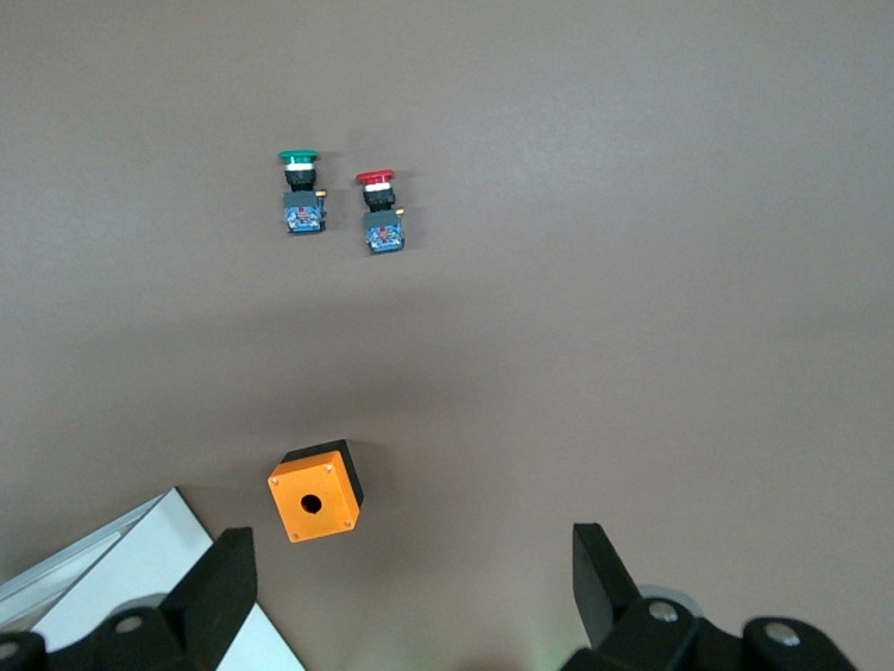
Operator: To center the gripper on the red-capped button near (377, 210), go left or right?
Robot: left
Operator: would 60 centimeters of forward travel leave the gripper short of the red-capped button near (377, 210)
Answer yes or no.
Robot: no
